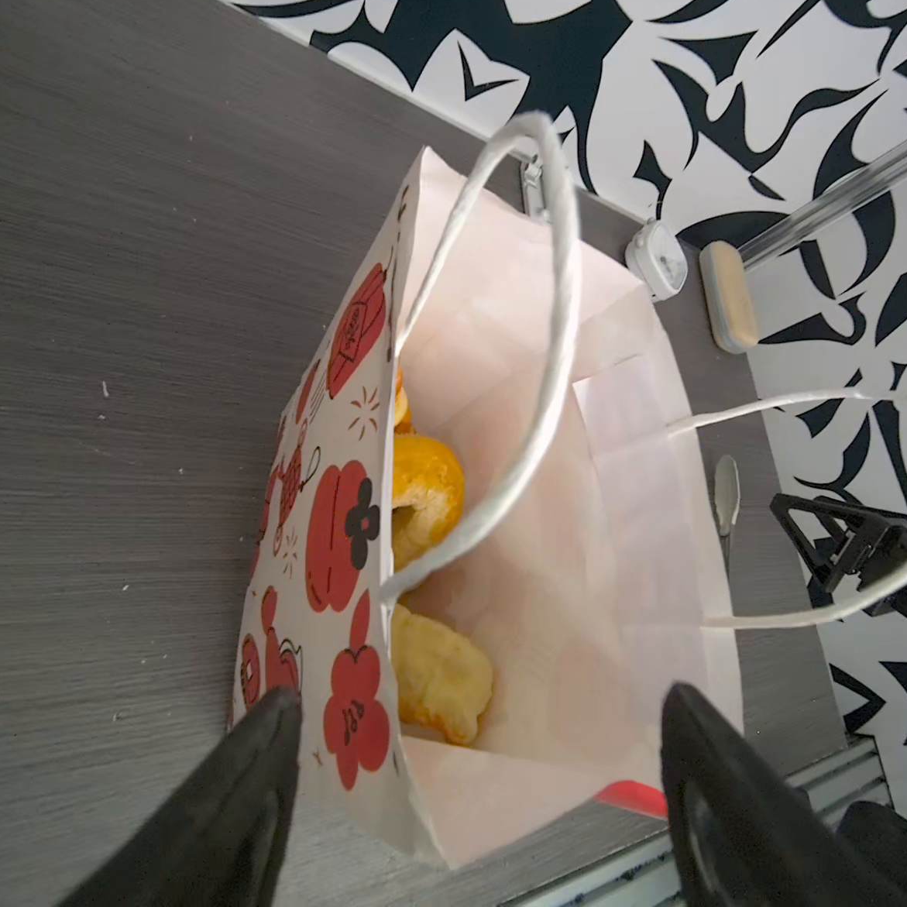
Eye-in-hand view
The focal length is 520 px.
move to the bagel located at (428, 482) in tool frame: left: 1.0 in, down: 3.3 in, forward: 8.1 in
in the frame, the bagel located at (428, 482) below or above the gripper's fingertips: above
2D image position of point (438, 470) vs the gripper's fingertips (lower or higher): higher
